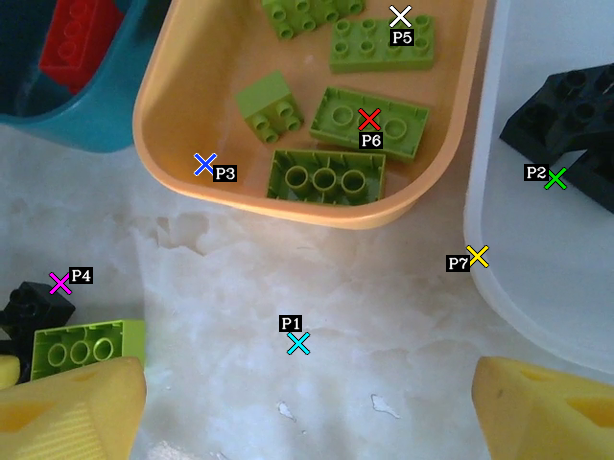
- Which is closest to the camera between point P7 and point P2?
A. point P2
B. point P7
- B
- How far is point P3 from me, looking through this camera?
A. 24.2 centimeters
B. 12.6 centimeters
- A
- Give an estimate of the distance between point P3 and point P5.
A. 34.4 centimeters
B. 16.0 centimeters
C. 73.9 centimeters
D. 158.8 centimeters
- B
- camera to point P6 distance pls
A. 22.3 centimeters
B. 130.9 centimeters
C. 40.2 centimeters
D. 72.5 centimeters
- A
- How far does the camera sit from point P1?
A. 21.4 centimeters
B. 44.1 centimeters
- A
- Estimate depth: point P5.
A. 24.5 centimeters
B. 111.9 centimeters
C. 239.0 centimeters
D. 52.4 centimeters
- A
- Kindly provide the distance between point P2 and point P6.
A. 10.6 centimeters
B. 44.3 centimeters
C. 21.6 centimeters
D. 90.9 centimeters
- A
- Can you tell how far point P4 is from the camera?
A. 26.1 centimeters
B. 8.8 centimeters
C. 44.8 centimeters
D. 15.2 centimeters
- A
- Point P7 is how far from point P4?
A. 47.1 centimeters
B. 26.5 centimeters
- B
